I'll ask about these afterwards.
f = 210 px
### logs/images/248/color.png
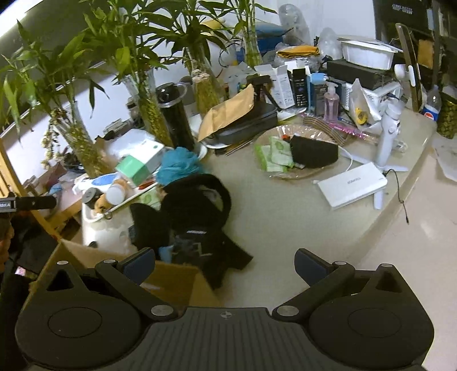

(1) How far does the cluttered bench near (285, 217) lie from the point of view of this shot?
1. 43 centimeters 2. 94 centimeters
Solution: 1
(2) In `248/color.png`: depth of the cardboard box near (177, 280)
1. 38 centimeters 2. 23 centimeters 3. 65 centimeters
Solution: 2
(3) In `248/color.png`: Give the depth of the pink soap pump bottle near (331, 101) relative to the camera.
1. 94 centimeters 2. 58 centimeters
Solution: 2
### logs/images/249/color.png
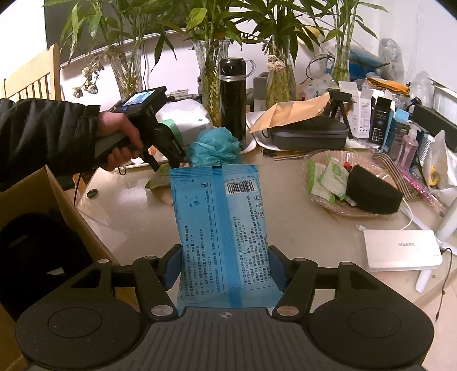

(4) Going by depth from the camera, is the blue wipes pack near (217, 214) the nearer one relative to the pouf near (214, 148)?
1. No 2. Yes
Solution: 2
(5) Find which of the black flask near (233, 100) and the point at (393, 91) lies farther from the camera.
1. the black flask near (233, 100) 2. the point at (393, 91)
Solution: 2
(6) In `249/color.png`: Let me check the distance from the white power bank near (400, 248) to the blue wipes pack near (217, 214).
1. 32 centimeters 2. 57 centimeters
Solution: 1
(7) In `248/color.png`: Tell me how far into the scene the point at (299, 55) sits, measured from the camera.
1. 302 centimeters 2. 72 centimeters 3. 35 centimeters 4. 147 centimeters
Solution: 2
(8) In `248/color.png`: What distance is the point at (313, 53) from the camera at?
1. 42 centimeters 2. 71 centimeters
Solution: 2
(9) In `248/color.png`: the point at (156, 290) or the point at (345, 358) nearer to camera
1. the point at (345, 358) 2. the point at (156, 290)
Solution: 1
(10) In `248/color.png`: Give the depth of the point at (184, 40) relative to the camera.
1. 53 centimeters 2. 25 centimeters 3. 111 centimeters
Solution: 1
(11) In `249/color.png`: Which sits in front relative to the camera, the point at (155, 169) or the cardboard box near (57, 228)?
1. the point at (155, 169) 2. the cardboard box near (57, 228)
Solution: 2
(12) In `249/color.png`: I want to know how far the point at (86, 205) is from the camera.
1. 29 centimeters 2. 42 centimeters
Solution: 2
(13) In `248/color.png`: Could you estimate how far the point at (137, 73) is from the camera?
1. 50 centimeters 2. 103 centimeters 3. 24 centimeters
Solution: 1
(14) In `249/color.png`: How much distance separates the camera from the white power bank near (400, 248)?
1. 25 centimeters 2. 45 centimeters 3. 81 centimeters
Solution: 1
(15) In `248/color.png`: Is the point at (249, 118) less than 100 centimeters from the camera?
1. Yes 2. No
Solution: 1
